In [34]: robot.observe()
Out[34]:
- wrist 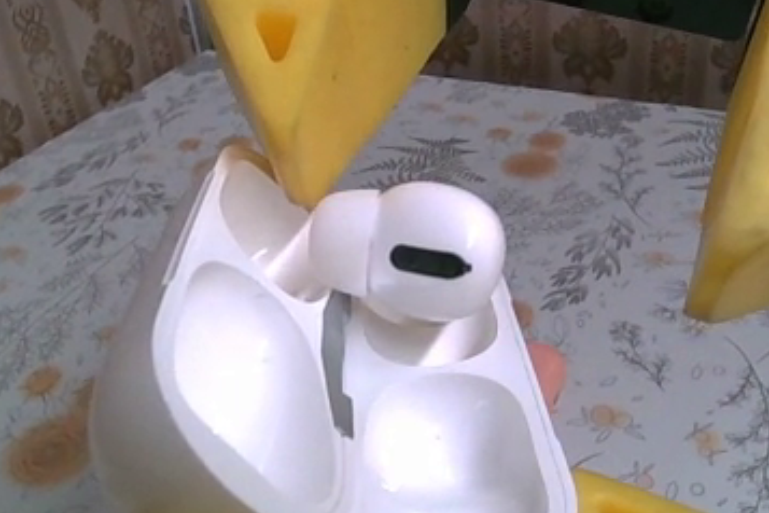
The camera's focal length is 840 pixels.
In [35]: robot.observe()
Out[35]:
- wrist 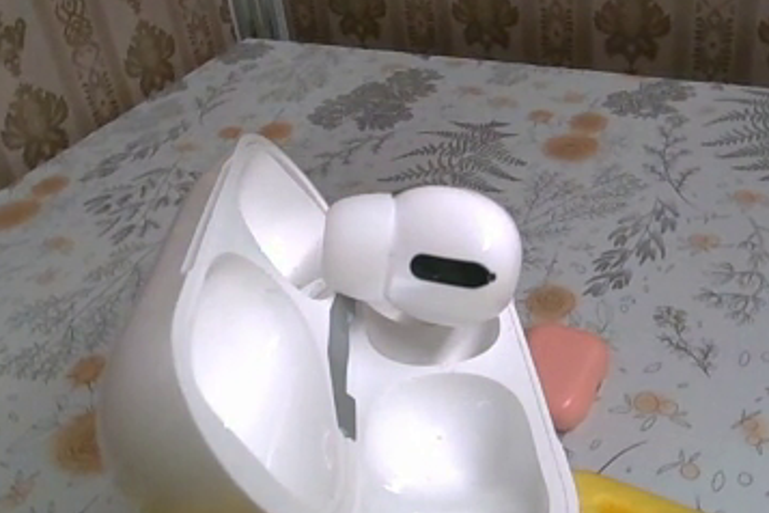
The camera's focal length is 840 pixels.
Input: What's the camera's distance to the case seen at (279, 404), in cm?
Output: 6.6 centimeters
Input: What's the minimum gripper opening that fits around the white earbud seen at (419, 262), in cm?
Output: 1.4 centimeters
